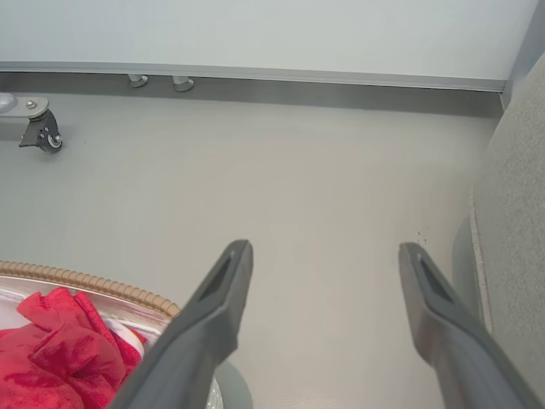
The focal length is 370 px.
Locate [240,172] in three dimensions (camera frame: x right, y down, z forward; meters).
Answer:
(-0.048, -0.049, 0.575)

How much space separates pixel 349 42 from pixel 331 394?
18.40 inches

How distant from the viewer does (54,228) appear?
553 millimetres

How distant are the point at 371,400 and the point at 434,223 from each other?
0.238 meters

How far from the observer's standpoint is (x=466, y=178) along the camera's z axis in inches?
19.99

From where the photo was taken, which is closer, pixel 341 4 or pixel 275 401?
pixel 275 401

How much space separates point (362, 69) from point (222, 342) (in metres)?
0.555

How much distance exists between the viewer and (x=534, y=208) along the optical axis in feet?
0.707

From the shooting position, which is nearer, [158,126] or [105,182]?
[105,182]

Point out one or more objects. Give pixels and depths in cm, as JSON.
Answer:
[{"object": "wall", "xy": [243, 6], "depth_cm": 53.5}]

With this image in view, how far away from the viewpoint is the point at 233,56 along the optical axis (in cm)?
60.1

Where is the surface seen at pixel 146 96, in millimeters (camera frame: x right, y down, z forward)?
(-237, -205, 735)

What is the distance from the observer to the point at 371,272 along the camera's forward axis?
43.8 centimetres

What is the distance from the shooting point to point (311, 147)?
59.0 cm

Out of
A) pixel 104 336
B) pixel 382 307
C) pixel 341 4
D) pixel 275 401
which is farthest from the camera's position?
pixel 341 4

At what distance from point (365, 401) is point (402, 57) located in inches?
18.27

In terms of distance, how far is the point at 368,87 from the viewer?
2.207 feet

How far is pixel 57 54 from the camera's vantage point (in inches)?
26.68
